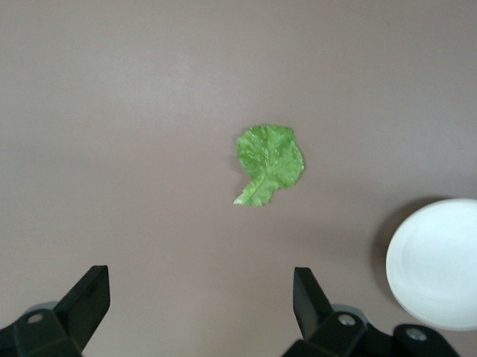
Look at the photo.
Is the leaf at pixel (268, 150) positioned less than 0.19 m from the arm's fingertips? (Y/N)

N

